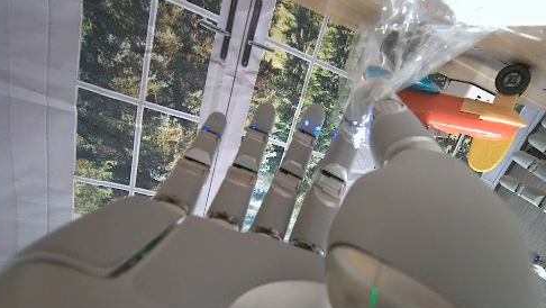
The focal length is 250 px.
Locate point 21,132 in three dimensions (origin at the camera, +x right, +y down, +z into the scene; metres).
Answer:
(-0.512, -0.039, 0.577)

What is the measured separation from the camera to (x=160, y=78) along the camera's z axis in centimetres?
56.6

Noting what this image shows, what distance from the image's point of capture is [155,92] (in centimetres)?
57.3

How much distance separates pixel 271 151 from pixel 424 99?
36.0cm

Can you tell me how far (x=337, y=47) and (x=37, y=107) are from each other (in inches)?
25.17

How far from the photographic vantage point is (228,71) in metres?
0.572

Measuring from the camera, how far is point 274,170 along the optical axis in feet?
2.171

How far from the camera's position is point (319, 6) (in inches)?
19.06

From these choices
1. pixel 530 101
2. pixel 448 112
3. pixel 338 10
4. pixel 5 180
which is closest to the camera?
pixel 448 112

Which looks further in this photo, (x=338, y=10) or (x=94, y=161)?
(x=94, y=161)

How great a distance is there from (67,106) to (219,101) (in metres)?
0.300

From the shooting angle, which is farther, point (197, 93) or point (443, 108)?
point (197, 93)

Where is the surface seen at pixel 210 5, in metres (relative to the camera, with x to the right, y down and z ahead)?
(-0.120, -0.272, 0.534)

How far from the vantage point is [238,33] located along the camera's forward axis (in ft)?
1.815

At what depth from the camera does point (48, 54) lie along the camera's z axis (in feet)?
1.765

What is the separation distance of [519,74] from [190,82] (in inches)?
22.87

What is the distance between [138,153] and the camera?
61.3 cm

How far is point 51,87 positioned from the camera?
21.88 inches

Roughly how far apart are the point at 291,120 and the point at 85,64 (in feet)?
1.408

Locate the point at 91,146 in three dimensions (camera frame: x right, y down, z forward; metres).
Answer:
(-0.395, -0.012, 0.599)

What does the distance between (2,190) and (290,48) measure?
699mm

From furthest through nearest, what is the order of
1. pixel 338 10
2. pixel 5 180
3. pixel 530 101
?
pixel 5 180
pixel 530 101
pixel 338 10

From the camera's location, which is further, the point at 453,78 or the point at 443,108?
the point at 453,78
